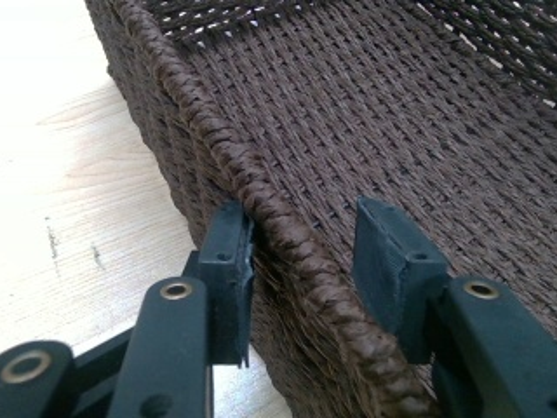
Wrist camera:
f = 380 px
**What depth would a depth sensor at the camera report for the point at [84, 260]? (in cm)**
20.2 centimetres

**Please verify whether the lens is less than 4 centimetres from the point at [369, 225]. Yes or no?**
No

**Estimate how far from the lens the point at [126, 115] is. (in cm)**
26.1 centimetres

